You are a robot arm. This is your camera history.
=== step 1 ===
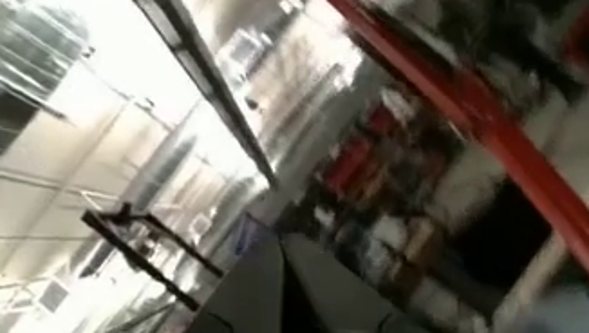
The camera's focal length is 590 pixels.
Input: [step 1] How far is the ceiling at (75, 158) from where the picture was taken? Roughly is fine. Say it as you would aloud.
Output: twelve feet
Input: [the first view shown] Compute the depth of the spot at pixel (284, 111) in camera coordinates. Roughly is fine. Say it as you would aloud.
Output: fourteen feet
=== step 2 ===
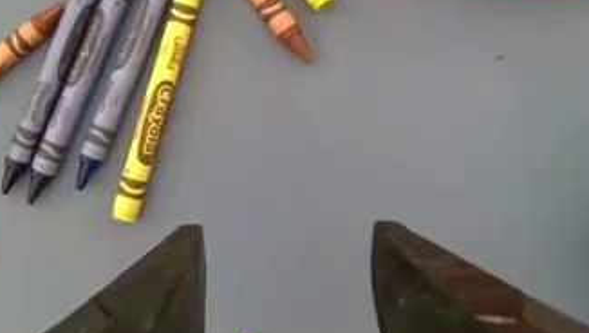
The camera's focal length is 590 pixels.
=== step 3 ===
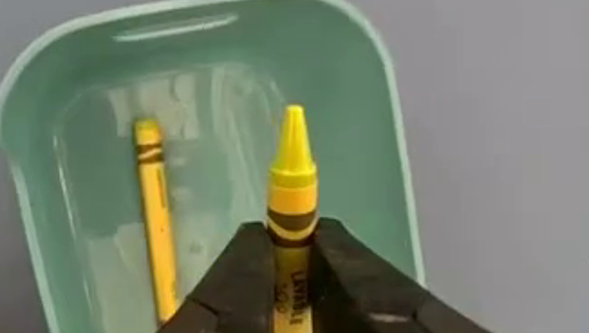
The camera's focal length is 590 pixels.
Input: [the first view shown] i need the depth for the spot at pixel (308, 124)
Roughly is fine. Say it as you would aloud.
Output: fourteen feet
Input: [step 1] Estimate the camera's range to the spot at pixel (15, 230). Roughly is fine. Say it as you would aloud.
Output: eleven feet
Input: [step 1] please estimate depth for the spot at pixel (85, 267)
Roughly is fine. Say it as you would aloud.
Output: fourteen feet
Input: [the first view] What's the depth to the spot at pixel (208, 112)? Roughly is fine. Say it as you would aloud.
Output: fourteen feet
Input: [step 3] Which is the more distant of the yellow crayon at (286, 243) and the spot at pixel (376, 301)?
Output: the yellow crayon at (286, 243)
